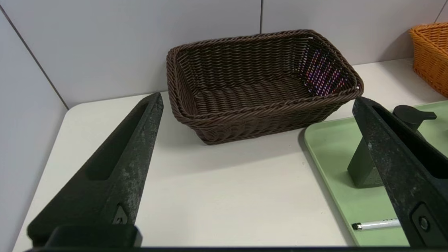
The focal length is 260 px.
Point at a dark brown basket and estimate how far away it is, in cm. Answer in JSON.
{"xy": [259, 85], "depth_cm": 53.8}
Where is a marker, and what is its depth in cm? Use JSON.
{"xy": [385, 223], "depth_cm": 32.9}
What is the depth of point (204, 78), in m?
0.51
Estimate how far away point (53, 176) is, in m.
0.40
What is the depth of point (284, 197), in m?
0.37
